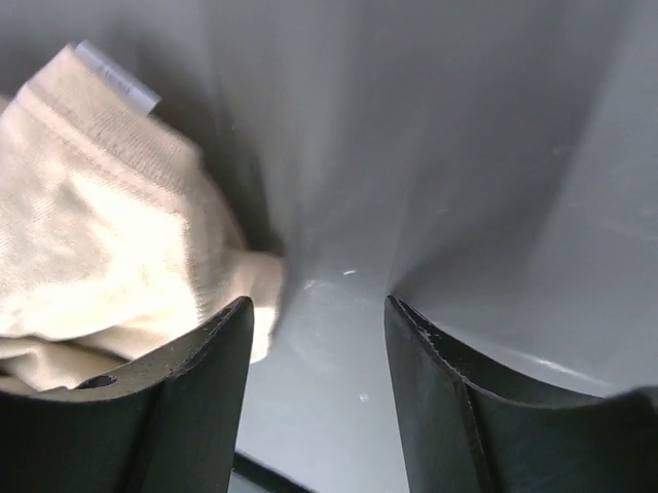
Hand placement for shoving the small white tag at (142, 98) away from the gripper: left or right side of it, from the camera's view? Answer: Right.
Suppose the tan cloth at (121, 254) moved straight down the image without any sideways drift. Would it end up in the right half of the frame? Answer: No.
